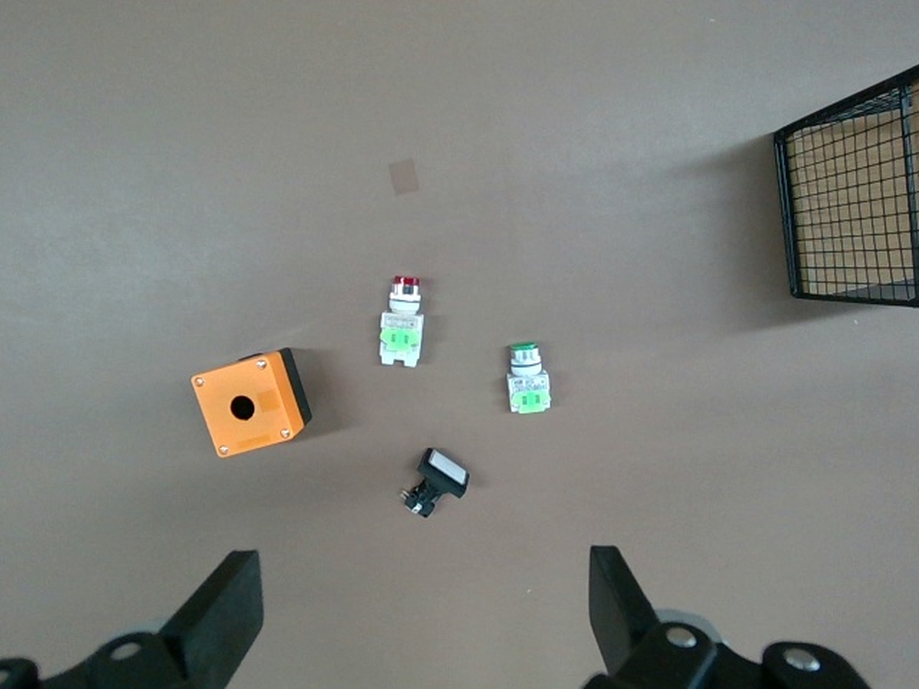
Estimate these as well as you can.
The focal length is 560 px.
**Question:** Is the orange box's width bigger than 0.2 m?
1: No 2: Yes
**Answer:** 1: No

